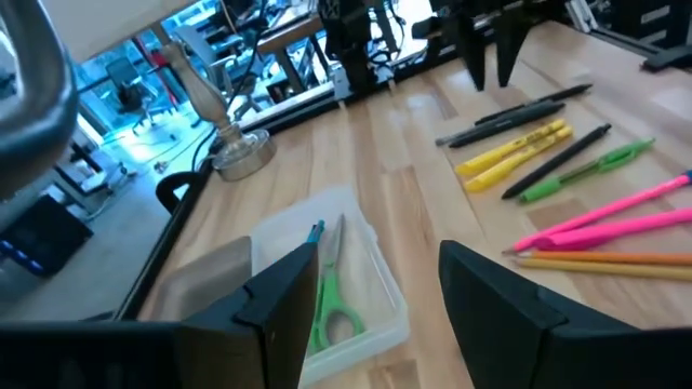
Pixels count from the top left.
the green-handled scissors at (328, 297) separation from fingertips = 23.6cm
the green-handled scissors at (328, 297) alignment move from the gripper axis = 3.0cm left, 14.7cm down
